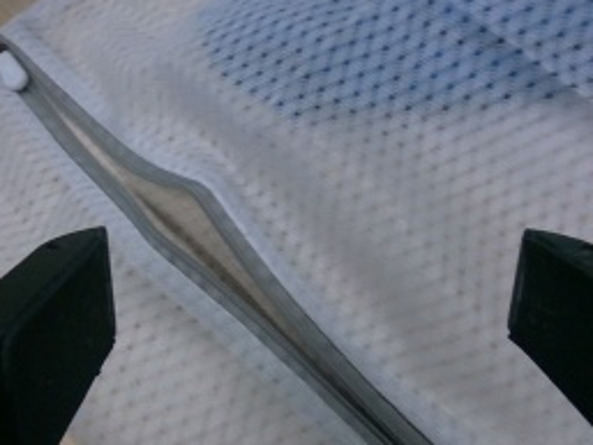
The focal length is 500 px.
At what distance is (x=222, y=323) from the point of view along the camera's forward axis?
17.3cm

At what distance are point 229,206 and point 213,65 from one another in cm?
6.4

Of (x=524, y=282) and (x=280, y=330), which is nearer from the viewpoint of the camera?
(x=524, y=282)

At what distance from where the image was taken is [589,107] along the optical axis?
185 mm

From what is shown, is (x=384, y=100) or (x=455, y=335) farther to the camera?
(x=384, y=100)

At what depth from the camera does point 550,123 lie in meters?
0.185

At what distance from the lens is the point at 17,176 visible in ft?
0.652

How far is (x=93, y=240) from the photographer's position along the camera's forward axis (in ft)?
0.285

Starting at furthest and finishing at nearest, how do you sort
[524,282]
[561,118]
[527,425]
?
[561,118] > [527,425] > [524,282]

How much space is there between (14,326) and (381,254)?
131mm

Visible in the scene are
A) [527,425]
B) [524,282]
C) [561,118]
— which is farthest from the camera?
[561,118]

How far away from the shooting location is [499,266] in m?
0.171

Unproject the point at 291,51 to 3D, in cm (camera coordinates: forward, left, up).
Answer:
(20.5, 0.2, 7.0)

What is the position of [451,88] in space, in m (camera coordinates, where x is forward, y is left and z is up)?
(0.192, -0.058, 0.051)

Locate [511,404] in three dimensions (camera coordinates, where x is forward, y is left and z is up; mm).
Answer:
(157, -66, -56)

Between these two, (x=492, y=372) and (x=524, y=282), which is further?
(x=492, y=372)

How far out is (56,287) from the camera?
73mm

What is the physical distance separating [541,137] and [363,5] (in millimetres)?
87

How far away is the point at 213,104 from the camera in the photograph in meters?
0.202

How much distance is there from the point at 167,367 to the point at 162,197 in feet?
0.209

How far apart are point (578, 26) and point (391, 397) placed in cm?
15.1

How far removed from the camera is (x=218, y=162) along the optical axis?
0.193 meters

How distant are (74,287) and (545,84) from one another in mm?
179
